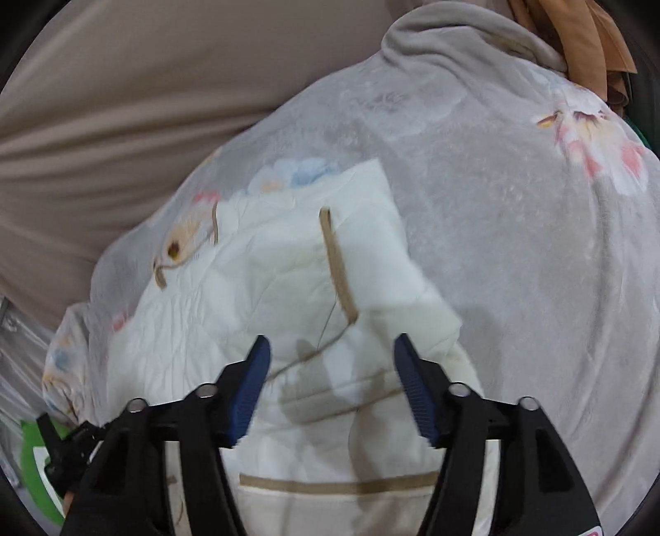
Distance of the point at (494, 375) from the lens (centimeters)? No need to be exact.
14 cm.
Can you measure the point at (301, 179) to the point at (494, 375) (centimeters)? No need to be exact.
30 cm.
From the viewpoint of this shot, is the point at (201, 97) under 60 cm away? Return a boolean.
True
